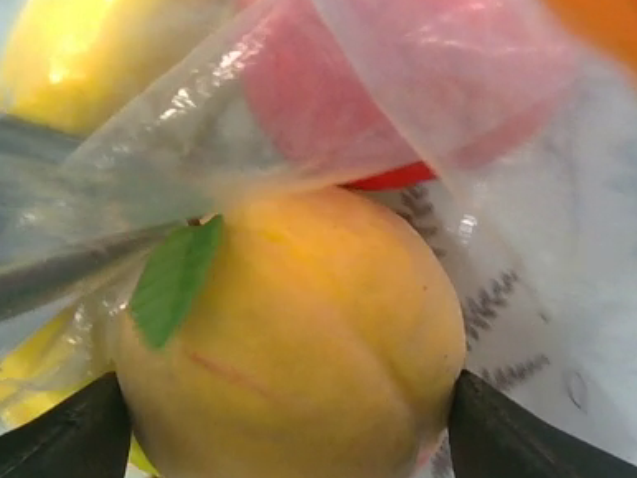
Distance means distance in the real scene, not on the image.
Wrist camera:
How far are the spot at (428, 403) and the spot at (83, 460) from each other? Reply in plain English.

It's about 2.6 inches.

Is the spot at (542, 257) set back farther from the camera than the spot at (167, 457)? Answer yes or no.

Yes.

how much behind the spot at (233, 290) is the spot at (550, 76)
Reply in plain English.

Estimated 1.5 inches.

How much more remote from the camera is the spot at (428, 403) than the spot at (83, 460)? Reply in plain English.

0.8 inches behind.

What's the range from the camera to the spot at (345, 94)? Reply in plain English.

Estimated at 5.8 inches.

